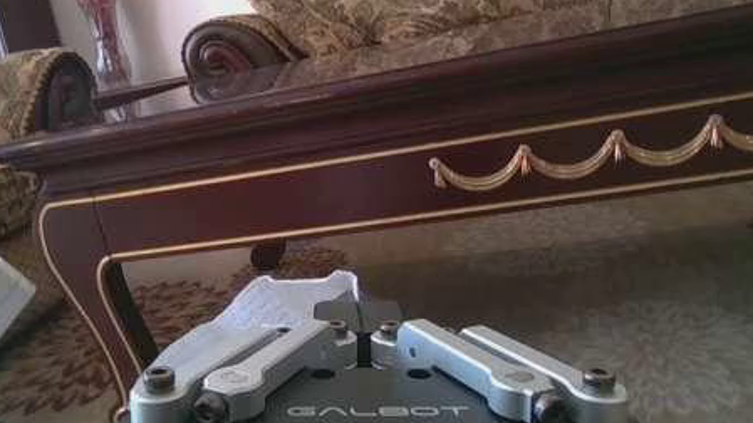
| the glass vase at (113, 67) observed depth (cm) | 297.8 |
